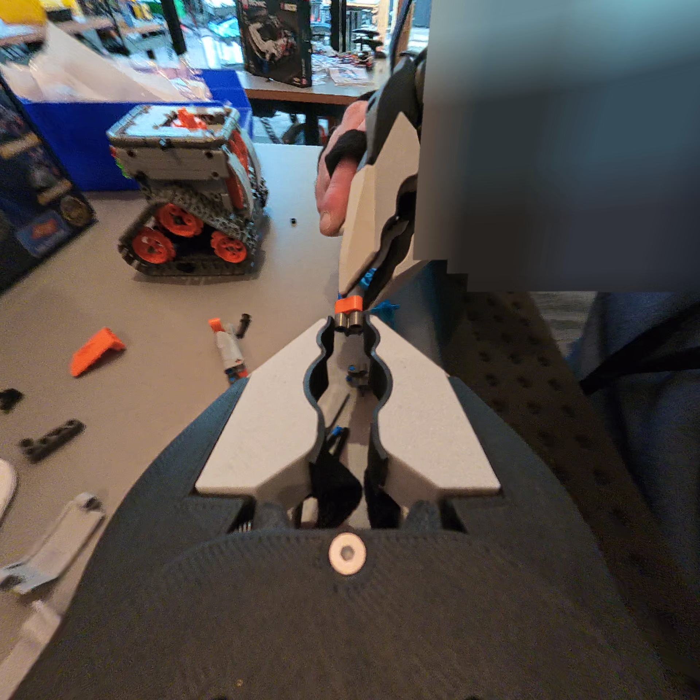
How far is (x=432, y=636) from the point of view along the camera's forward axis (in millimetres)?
41

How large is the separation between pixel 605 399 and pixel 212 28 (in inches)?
225.32

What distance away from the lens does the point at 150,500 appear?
0.061m

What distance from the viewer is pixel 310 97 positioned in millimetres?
1290

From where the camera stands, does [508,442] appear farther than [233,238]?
No

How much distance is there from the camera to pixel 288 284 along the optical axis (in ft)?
1.019

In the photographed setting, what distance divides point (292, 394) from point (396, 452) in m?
0.035

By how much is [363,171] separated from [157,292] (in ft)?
0.824

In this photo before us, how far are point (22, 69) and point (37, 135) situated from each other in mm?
96

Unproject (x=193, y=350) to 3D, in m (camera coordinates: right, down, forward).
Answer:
(-0.135, 0.001, 0.252)

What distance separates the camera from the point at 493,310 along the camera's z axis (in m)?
0.265

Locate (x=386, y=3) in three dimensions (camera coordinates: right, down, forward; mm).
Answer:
(472, -4465, 3780)

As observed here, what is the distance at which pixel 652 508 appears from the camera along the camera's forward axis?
7.29 inches

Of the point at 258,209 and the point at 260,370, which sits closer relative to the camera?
the point at 260,370

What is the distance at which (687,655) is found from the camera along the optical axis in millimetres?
128

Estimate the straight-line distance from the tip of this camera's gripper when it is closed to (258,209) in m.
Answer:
0.267

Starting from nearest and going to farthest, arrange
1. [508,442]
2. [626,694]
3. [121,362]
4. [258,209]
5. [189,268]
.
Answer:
1. [626,694]
2. [508,442]
3. [121,362]
4. [189,268]
5. [258,209]

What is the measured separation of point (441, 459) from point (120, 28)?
3.486 m

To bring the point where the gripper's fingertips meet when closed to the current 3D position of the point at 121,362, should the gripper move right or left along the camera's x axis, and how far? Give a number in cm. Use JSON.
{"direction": "left", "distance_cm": 18.8}

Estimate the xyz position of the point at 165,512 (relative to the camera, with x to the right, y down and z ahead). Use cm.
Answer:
(-3.7, 3.3, 5.9)

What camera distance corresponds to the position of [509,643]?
40mm

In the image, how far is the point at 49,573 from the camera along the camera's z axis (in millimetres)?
154

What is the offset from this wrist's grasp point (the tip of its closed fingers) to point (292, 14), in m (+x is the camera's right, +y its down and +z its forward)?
(-0.230, -1.336, 1.032)

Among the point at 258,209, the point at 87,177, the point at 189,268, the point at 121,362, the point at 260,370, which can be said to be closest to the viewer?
the point at 260,370

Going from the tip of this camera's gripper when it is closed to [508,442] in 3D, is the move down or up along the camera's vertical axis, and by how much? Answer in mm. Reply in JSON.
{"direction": "down", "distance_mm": 38}

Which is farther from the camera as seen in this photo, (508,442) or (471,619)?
(508,442)

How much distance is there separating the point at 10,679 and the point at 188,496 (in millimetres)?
178
